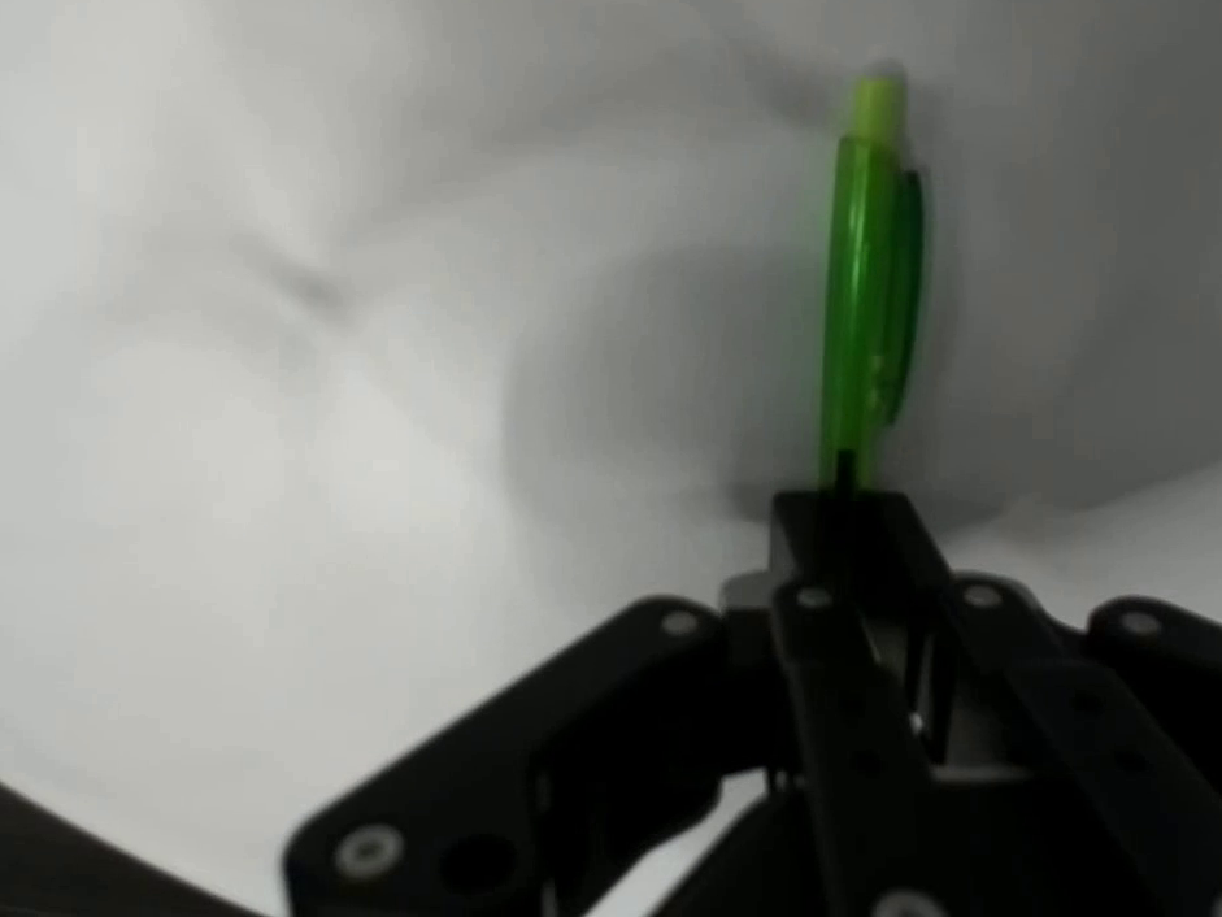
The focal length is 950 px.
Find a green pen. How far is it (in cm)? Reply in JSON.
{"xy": [865, 294], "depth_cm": 15.6}
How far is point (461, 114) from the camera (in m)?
0.149
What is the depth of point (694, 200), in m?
0.156
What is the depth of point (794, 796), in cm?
9.1
